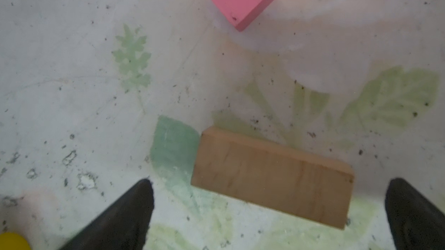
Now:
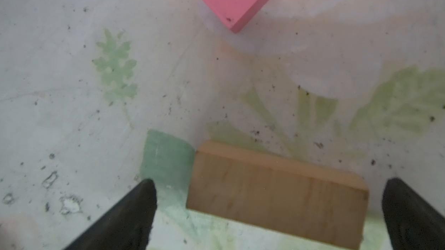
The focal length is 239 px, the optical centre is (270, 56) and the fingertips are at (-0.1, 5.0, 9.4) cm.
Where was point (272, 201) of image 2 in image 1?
[267, 180]
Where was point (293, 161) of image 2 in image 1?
[288, 148]
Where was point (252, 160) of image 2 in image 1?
[251, 144]
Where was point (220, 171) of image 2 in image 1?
[222, 152]
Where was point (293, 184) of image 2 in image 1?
[287, 166]
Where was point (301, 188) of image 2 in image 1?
[293, 170]
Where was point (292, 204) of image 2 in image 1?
[285, 184]
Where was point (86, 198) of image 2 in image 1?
[101, 176]
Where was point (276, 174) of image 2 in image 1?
[271, 157]
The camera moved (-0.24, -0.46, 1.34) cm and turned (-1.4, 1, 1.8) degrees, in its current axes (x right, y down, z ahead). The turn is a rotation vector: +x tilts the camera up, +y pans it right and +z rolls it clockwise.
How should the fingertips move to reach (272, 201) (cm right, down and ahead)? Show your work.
Match in image 1: (267, 180)
Lens distortion: small
Without the rotation = (267, 180) rotated by (1.4, -1, -1.8) degrees = (267, 173)
Shift in y = 173 - 201 = -28 px
Pixels from centre = 173 - 56 = 117 px
Depth = (focal length * move down - pixels from centre * move ahead) / shift = (239 * (-0.46) - 117 * 1.34) / (-28) = (-109.94 - 156.78) / (-28) = -266.72 / (-28) = 9.5 cm
Right of the camera ≈ 0.1 cm
Down from the camera ≈ 5.4 cm
Offset = (right, down, depth) - fingertips = (0.1, 5.4, 9.5) - (-0.1, 5.0, 9.4) = (0.2, 0.4, 0.1) cm
Would closing now pinch that exact spot? yes
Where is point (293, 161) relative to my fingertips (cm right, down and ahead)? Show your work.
Match in image 1: (288, 148)
Lens distortion: small
Without the rotation = (288, 148) rotated by (1.4, -1, -1.8) degrees = (286, 141)
Shift in y = 141 - 161 = -20 px
Pixels from centre = 141 - 56 = 85 px
Depth = (focal length * move down - pixels from centre * move ahead) / shift = (239 * (-0.46) - 85 * 1.34) / (-20) = (-109.94 - 113.9) / (-20) = -223.84 / (-20) = 11.2 cm
Right of the camera ≈ 1.1 cm
Down from the camera ≈ 4.6 cm
Offset = (right, down, depth) - fingertips = (1.1, 4.6, 11.2) - (-0.1, 5.0, 9.4) = (1.2, -0.4, 1.8) cm
Would closing now pinch that exact spot? no
